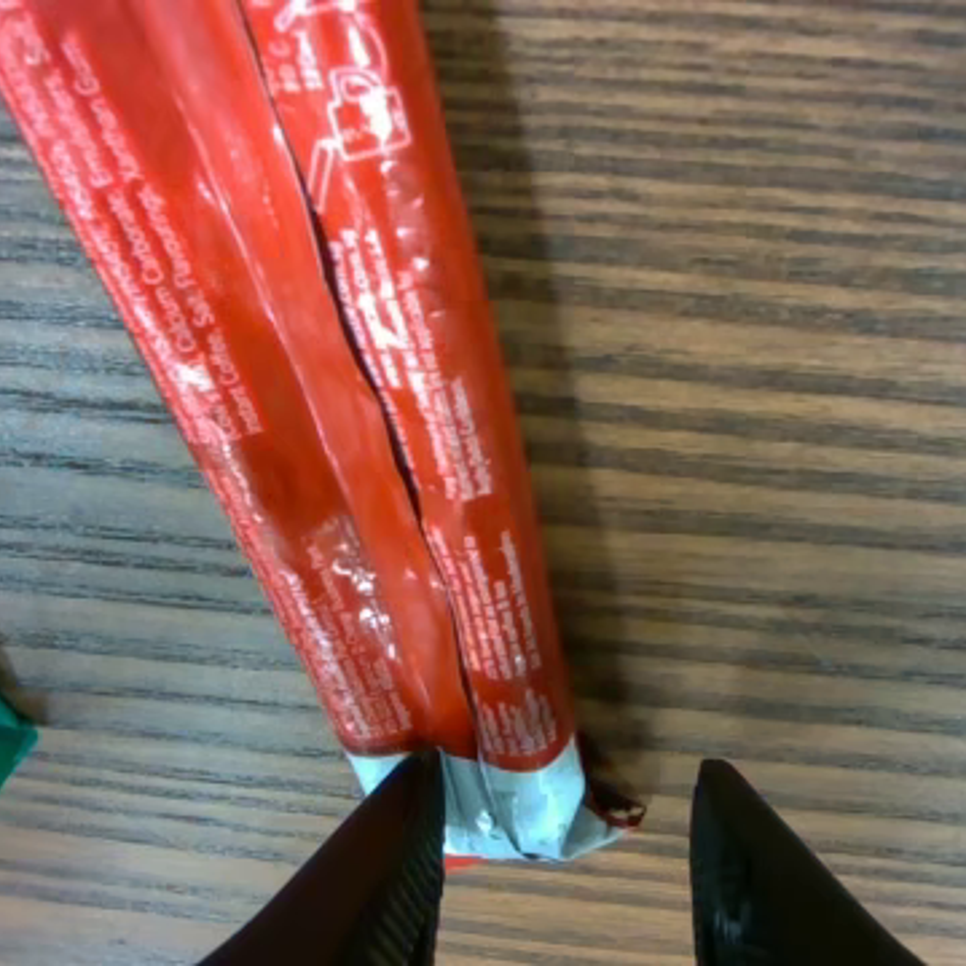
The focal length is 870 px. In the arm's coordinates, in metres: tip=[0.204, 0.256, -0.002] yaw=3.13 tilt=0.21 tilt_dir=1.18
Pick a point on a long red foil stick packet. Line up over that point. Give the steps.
Long red foil stick packet: at (393, 548)
Spot straight below the gripper: (565, 790)
Error right in the image ≈ -0.016 m
Error up in the image ≈ 0.032 m
Image right, in the arm's axes = (cos(yaw), sin(yaw)) = (cos(3.13), sin(3.13)) = (-1.000, 0.012)
Image up, in the arm's axes = (-sin(yaw), cos(yaw)) = (-0.012, -1.000)
Move = error right · image right + error up · image up = -0.016 · (-1.000, 0.012) + 0.032 · (-0.012, -1.000) = (0.016, -0.032) m
New position = tip + move = (0.204, 0.256) + (0.016, -0.032) = (0.220, 0.224) m
Length of the move = √(0.016² + (-0.032)²) = 0.036 m
Lined up already (within 0.02 m)? 0.036 ≥ 0.02, so no
